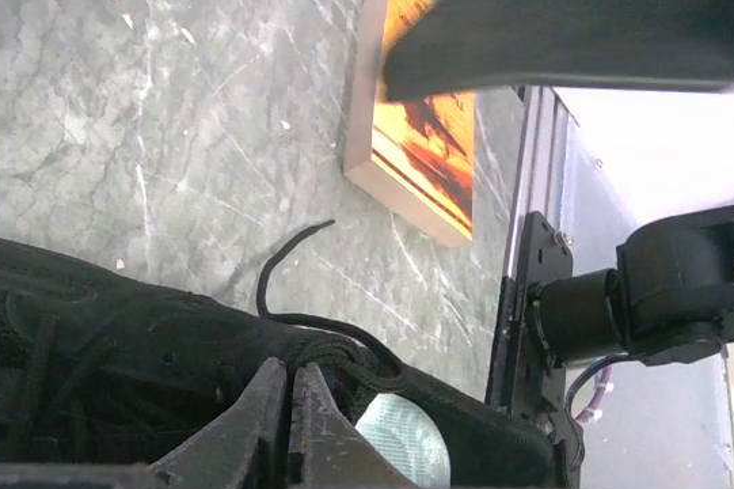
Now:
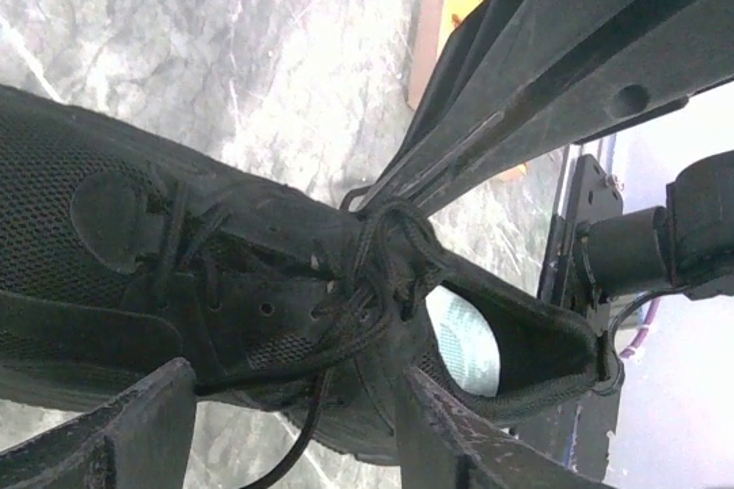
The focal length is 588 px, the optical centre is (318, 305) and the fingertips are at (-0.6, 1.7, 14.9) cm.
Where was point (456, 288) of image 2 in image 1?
[400, 393]
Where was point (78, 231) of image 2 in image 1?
out of view
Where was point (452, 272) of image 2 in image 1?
[395, 384]
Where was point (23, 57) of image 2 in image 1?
out of view
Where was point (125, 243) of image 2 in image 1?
out of view
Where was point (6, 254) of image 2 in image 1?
out of view
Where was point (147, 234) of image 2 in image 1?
out of view
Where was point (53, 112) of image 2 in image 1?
out of view
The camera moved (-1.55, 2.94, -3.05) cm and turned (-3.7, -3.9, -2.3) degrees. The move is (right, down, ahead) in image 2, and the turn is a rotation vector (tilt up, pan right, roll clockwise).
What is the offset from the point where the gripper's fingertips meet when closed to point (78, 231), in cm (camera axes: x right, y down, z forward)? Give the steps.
Same point in image 1: out of view, so can't triangulate
Estimated depth ≈ 15.3 cm
Right of the camera = (x - centre x) * depth / focal length = (78 - 318) * 15.3 / 588 = -6.2 cm
Down from the camera = (y - centre y) * depth / focal length = (231 - 305) * 15.3 / 588 = -1.9 cm
Offset = (right, down, depth) - fingertips = (-6.2, -1.9, 15.3) - (-0.6, 1.7, 14.9) = (-5.6, -3.6, 0.4) cm
Would the fingertips close on that exact spot? no
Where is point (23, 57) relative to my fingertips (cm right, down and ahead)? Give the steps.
Same point in image 1: out of view, so can't triangulate
Estimated depth ≈ 22.2 cm
Right of the camera ≈ -11.3 cm
Down from the camera ≈ -9.5 cm
Offset = (right, down, depth) - fingertips = (-11.3, -9.5, 22.2) - (-0.6, 1.7, 14.9) = (-10.7, -11.2, 7.3) cm
Would the fingertips close on that exact spot? no
